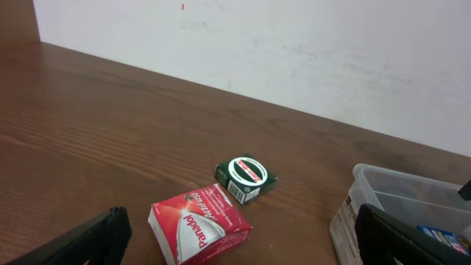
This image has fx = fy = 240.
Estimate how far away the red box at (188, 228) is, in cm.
23.4
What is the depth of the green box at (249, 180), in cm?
33.1
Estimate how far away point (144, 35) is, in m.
0.55
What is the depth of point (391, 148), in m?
0.56
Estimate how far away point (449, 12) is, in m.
0.46
